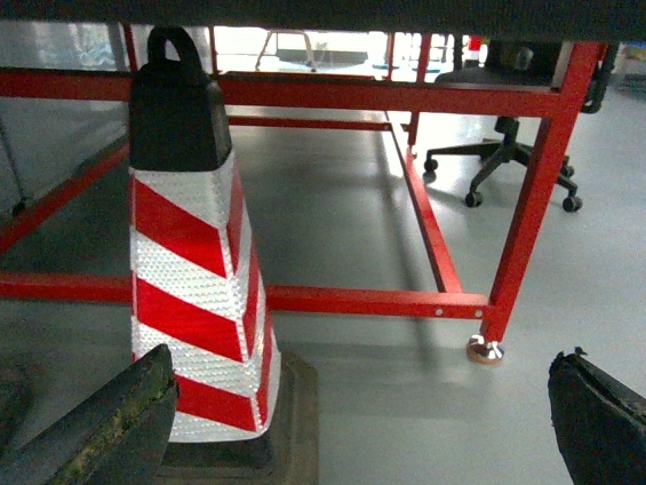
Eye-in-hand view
(1) Let me know the depth of the spot at (1, 416). Answer in cm. Digits only.
Solution: 77.2
(2) What's the 3D distance the spot at (193, 255) to the spot at (264, 446), in cm? Digits only.
Solution: 34.0
(3) Depth to the spot at (21, 177), please. Answer in cm. Digits only.
Solution: 140.2
(4) Which one is farther, camera-wise: the spot at (593, 420) or the spot at (558, 130)?
Solution: spot at (558, 130)
(5) I want to know how far the spot at (193, 255) is from the camera. Answer in cm. Digits only.
Solution: 57.0
(6) Answer this for the image: the spot at (264, 446) closer to the camera than the spot at (446, 344)?
Solution: Yes.
(7) Tell me the distance between the spot at (1, 416) and the spot at (446, 344). Answer in cm. Digits only.
Solution: 88.3
